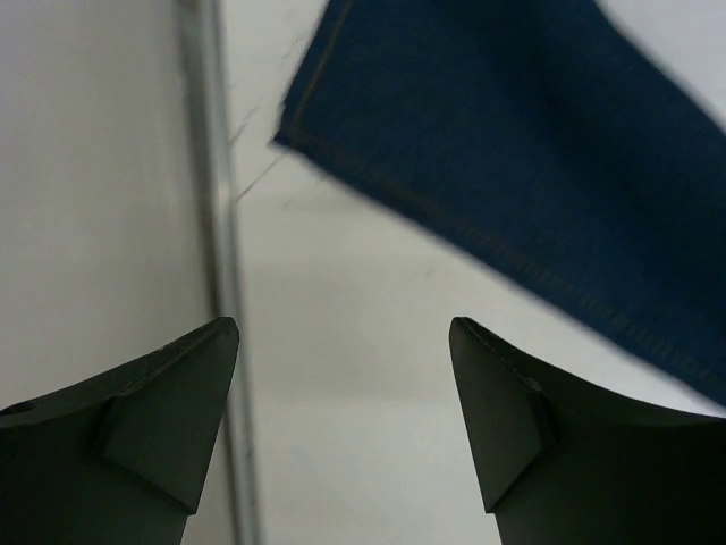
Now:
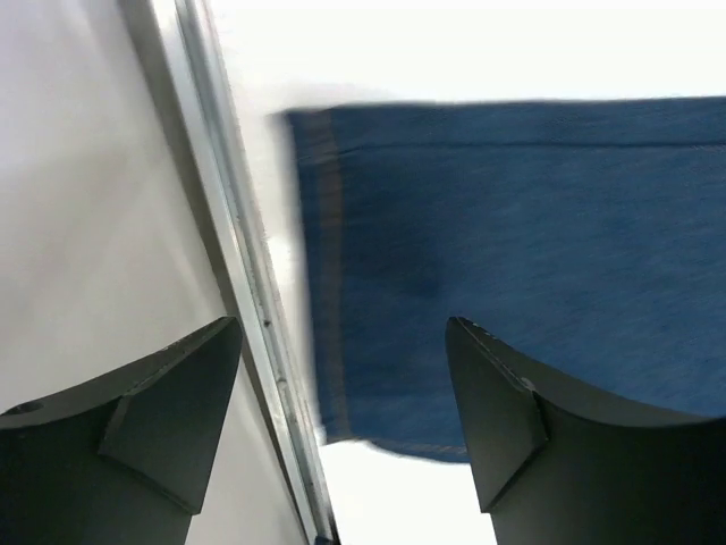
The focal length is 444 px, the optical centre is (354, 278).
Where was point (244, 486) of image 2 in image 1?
out of view
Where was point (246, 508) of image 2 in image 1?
out of view
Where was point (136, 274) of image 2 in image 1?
hidden
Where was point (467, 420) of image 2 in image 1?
on the gripper
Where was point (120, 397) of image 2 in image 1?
on the gripper
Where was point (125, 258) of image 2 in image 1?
hidden
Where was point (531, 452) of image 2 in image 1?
on the gripper
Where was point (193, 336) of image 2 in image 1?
on the gripper
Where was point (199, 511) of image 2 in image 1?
on the gripper
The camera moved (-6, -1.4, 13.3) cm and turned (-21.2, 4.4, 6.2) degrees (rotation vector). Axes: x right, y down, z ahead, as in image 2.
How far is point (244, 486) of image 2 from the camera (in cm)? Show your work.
In image 1: out of view, so can't triangulate
Estimated depth ≈ 29.2 cm
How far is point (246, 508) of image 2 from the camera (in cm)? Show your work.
In image 1: out of view, so can't triangulate
Estimated depth ≈ 29.7 cm
